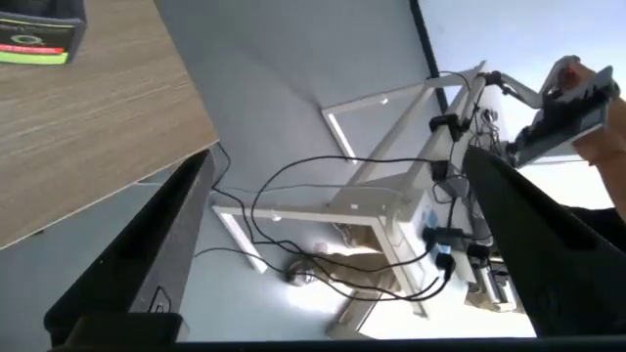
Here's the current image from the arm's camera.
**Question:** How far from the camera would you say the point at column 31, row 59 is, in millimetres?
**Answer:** 278 mm.

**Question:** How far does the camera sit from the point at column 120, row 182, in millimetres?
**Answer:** 325 mm.

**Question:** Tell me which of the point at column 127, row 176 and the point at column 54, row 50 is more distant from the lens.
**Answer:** The point at column 127, row 176.

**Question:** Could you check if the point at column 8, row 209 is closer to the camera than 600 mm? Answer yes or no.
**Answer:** Yes.

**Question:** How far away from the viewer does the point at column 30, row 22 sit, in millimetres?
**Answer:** 237 mm.

